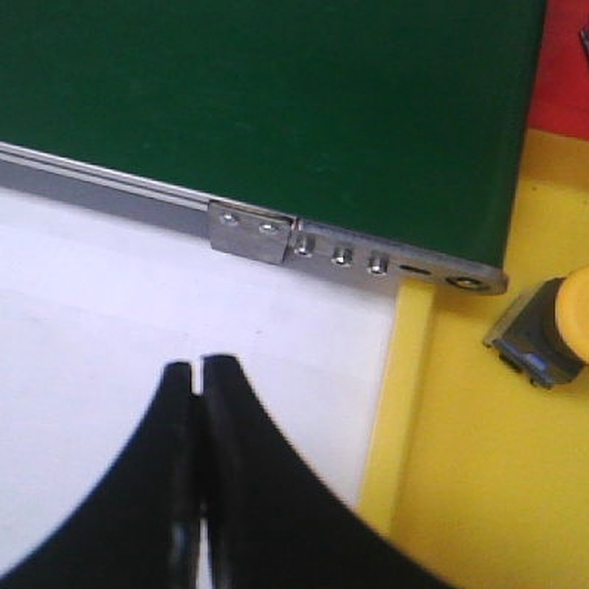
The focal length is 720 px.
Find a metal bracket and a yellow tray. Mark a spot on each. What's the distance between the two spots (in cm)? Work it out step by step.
Metal bracket: at (248, 231), depth ≈ 29.3 cm
Yellow tray: at (505, 482), depth ≈ 30.5 cm
Gap across the image ≈ 15.0 cm
Depth gap = 30.5 − 29.3 = 1.2 cm
Distance = √(gap across the image² + depth gap²) = √(15.0² + 1.2²) = 15.0 cm
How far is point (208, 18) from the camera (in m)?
0.30
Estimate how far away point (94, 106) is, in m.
0.29
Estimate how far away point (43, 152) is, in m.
0.28
